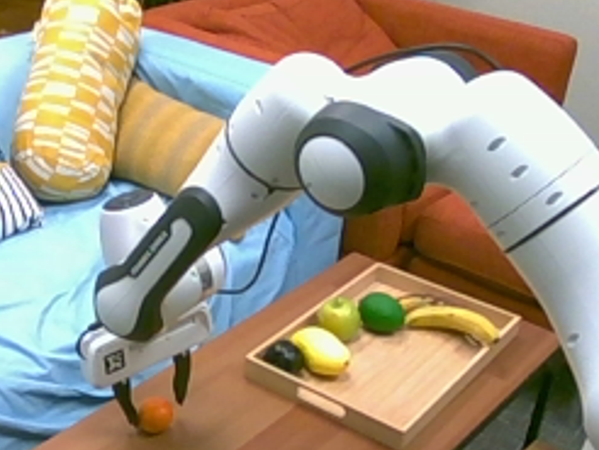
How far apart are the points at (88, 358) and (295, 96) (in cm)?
50.6
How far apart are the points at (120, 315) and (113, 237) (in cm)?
13.0
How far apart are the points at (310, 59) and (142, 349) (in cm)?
52.0
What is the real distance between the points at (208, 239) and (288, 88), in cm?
18.4
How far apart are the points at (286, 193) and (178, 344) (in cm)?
40.1
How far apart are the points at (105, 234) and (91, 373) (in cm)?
19.5
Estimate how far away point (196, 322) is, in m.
1.37
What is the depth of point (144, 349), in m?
1.34
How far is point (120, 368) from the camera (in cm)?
132.7
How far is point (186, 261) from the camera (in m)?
1.06
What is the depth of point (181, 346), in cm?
137.1
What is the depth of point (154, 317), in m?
1.13
